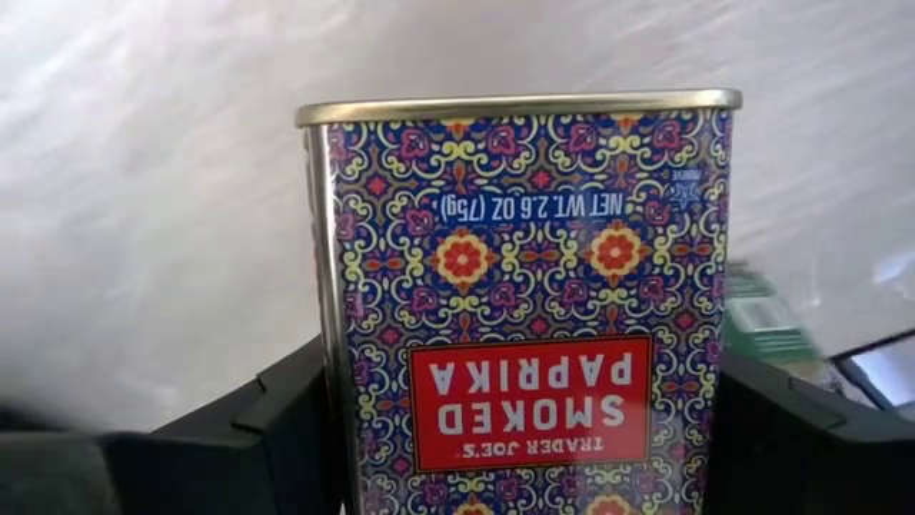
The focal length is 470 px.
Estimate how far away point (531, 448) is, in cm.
7.9
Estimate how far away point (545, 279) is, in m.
0.076
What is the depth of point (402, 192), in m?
0.073
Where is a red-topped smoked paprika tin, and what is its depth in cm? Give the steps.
Pixel: (522, 306)
Edge pixels: (319, 301), (724, 301)
Size in pixels = 724 - 319 = 405 px
Actual size ~ 6.7 cm
Depth = focal length * actual size / size in pixels = 470 * 6.7 / 405 = 7.8 cm
